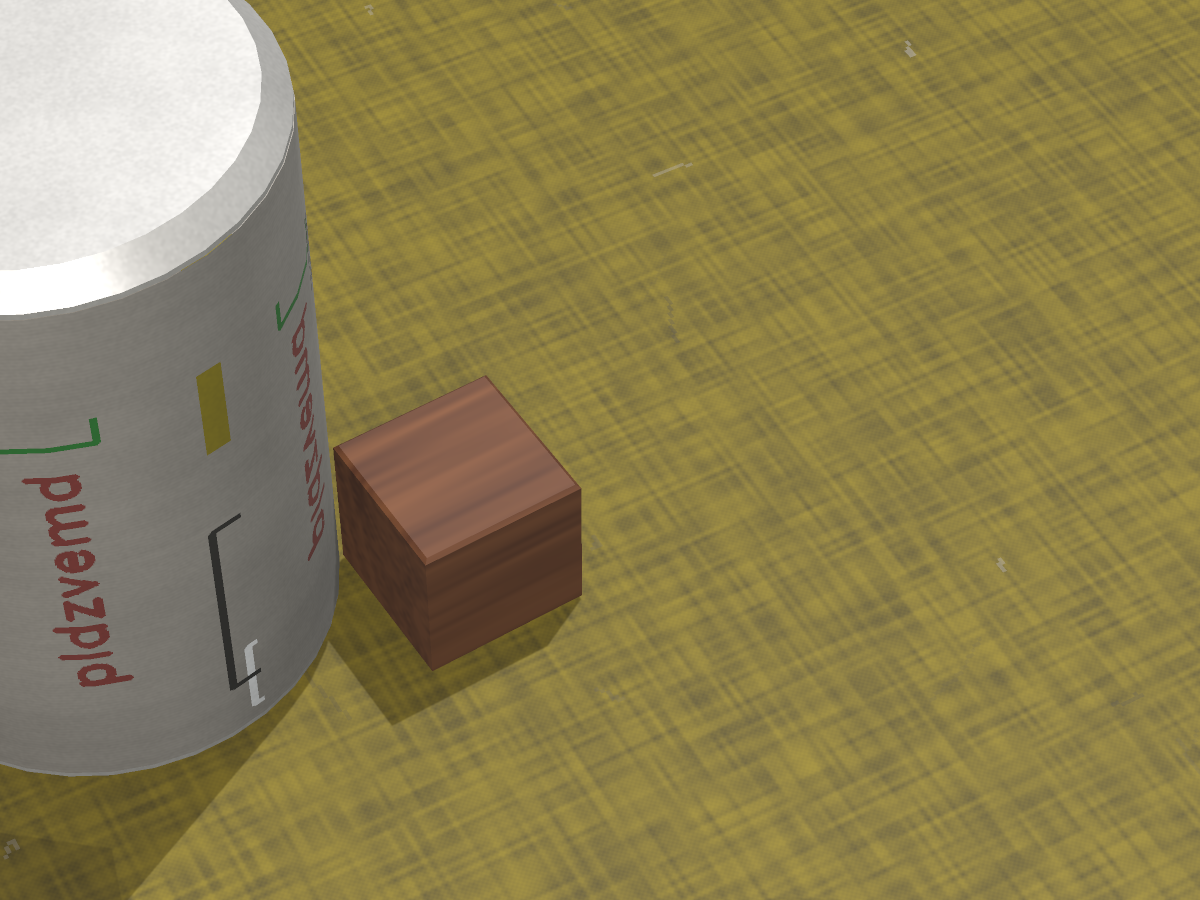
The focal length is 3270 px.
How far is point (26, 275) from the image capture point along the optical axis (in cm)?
41.7

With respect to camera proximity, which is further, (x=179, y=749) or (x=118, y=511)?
(x=179, y=749)

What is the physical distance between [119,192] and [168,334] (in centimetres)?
2.0

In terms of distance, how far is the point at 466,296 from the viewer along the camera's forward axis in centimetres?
56.4

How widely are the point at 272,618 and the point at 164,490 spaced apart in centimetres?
4.4

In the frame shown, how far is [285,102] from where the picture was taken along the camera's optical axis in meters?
0.441

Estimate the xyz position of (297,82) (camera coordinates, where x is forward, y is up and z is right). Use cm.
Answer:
(60.0, 6.7, -5.5)

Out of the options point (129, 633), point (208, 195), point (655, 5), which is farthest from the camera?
point (655, 5)

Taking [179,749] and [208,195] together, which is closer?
[208,195]

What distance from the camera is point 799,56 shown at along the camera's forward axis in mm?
604

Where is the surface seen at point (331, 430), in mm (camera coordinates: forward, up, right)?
(544, 3, -45)

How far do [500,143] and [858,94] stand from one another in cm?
6.6

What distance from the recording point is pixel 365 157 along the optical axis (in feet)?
1.925

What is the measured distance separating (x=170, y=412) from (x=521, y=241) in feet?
0.471

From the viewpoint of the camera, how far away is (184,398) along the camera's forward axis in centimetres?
44.0

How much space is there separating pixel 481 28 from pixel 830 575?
0.143 metres

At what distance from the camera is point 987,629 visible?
1.697ft

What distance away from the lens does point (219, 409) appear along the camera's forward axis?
0.447m

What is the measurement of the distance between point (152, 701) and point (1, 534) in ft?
0.146

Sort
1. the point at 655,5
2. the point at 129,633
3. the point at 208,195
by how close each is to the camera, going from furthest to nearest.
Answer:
the point at 655,5 > the point at 129,633 > the point at 208,195

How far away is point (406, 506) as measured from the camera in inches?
19.59

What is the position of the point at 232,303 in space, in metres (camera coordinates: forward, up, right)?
(0.436, 0.020, -0.049)
